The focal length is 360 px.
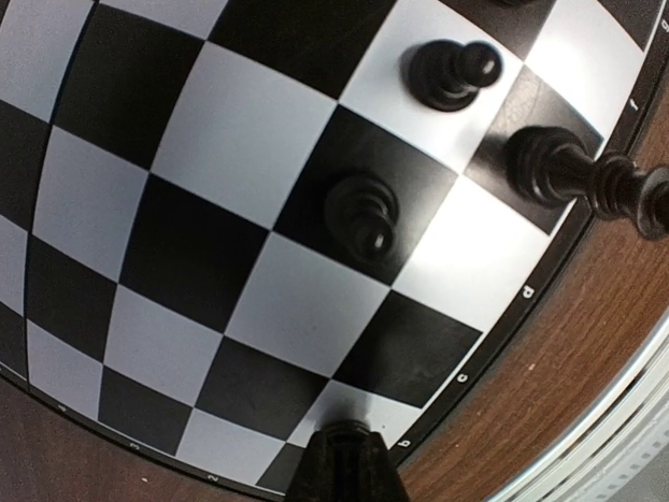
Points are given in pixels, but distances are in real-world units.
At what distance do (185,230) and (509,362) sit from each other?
0.381 feet

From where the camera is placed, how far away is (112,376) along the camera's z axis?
95 mm

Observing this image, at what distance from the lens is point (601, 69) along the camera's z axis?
68mm

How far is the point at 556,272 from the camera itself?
8.8 cm

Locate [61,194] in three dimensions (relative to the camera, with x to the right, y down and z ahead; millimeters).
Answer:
(-70, -15, 74)

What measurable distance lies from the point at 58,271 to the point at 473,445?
6.62 inches

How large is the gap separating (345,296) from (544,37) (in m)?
0.080

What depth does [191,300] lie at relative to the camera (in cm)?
8.6

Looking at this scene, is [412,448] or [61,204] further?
[412,448]

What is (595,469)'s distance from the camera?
0.153 meters

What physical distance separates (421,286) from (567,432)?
0.444 ft

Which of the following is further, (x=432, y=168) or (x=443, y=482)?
(x=443, y=482)

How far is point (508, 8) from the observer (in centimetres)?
6.3

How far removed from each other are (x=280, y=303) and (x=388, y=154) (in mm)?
43

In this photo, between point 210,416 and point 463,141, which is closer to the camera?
point 463,141

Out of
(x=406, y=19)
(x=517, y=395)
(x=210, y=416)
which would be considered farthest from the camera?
(x=517, y=395)

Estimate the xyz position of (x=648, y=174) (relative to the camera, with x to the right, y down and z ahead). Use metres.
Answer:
(0.049, -0.012, 0.041)

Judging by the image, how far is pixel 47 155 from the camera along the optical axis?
0.071 metres

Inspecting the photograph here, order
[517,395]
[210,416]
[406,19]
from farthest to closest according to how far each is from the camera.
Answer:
[517,395] > [210,416] > [406,19]

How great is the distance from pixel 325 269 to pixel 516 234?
48 millimetres

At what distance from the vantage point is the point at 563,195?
67 millimetres

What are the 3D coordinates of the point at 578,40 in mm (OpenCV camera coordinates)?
(60, -53, 66)

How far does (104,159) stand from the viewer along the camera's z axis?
72 mm
